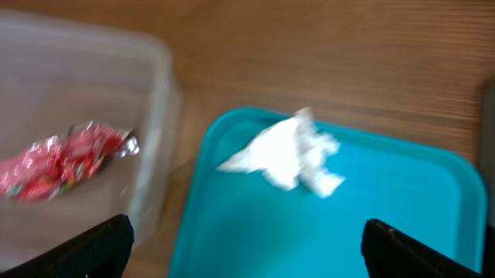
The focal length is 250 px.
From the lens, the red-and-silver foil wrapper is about two hundred thirty-six millimetres away.
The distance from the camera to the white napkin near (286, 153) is two hundred fifty-five millimetres.
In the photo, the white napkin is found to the right of the gripper.
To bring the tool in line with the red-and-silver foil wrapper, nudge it left.
